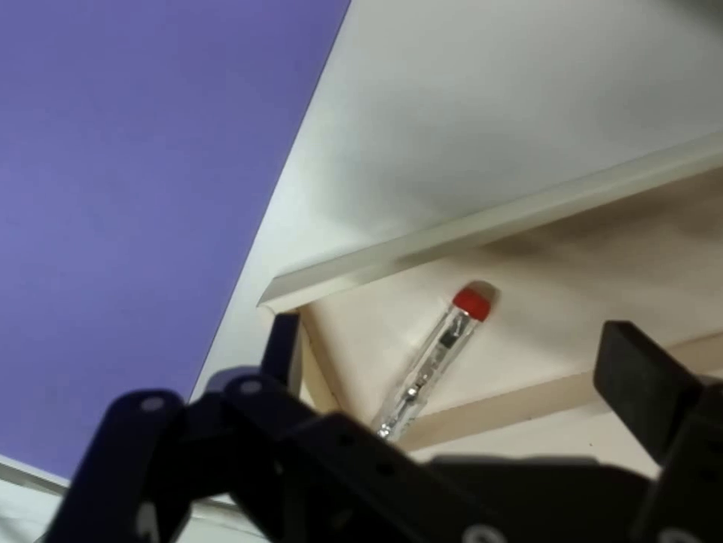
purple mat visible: True
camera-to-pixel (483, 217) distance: 22 centimetres
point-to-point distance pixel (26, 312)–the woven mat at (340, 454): Not in the image
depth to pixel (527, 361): 25 centimetres
